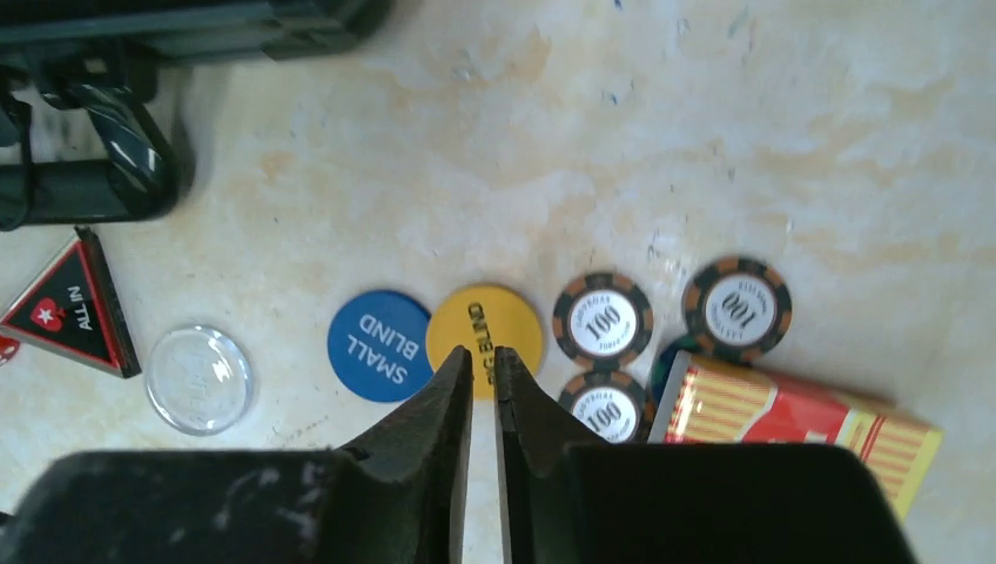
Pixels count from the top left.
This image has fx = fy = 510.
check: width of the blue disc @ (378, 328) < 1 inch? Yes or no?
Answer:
no
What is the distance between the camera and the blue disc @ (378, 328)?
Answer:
Somewhere near 21.3 centimeters.
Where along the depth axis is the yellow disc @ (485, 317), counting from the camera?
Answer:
That's 20.6 centimeters.
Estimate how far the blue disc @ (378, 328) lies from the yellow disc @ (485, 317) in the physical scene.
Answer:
That's roughly 4.6 centimeters.
